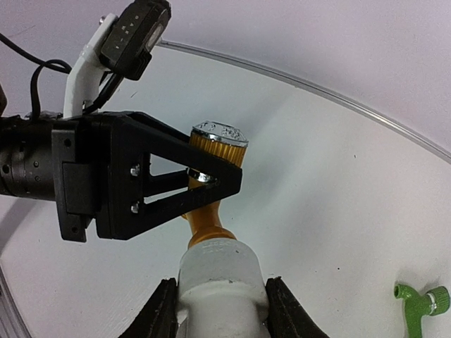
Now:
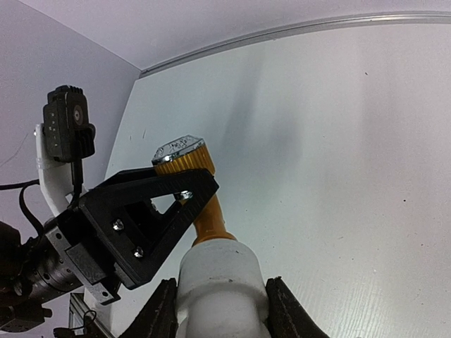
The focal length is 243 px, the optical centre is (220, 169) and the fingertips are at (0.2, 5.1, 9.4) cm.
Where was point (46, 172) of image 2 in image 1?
[86, 65]
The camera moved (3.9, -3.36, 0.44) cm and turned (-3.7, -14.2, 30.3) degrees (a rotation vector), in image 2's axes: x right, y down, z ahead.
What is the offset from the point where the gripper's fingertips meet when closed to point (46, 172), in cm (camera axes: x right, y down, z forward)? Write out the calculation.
Same point in image 1: (86, 65)
Lens distortion: large, but it has little effect on this depth
Without the rotation = (86, 65) rotated by (3.7, 14.2, -30.3) degrees = (119, 120)
Shift in x = 119 - 46 = 73 px
Pixels from centre = 119 - 220 = -101 px
Depth = (focal length * move right - pixels from centre * move ahead) / shift = (243 * 3.9 - (-101) * 0.44) / 73 = (947.7 - (-44.44)) / 73 = 992.14 / 73 = 13.6 cm
Right of the camera: about -11.8 cm
Down from the camera: about 0.2 cm
From the fingertips = (right, down, depth) - fingertips = (-11.8, 0.2, 13.6) - (0.2, 5.1, 9.4) = (-12.0, -4.9, 4.2) cm
Is that point where the fingertips would close? no
